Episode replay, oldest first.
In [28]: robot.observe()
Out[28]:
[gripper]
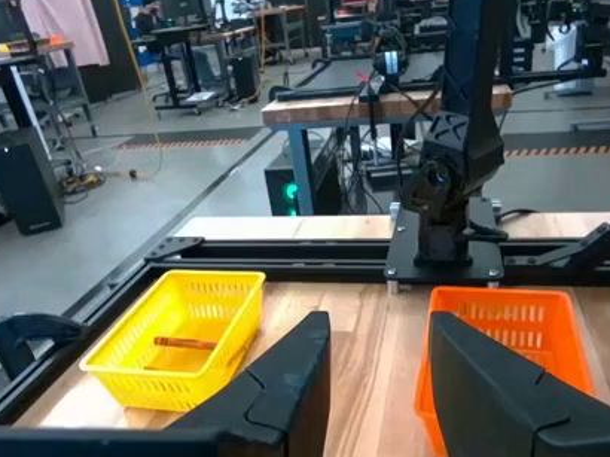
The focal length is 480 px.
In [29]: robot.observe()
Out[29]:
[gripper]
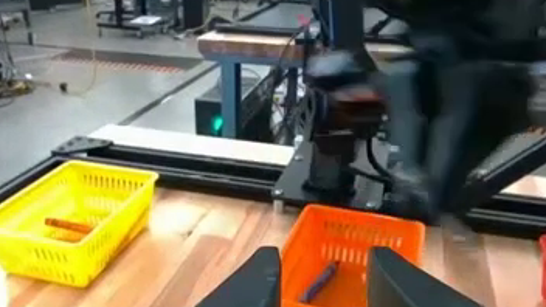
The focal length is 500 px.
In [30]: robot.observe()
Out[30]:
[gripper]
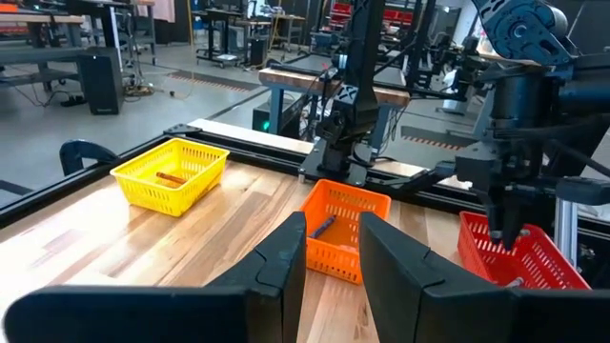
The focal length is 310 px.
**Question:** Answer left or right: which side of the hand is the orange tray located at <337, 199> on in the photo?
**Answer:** right

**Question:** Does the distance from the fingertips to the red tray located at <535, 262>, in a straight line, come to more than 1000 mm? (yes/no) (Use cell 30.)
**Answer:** no

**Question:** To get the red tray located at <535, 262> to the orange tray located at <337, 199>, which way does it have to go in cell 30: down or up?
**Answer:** up

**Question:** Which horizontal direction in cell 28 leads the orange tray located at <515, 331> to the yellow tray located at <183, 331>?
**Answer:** left

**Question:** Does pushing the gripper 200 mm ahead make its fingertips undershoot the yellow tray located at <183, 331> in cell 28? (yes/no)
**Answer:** yes

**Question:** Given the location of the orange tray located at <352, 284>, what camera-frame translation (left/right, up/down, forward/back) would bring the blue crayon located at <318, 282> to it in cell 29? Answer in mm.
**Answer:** right by 33 mm, down by 4 mm, forward by 13 mm

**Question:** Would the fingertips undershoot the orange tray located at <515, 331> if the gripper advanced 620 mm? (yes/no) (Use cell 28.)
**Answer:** no

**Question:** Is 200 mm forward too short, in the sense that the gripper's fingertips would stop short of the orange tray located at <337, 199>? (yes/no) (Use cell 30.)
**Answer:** yes

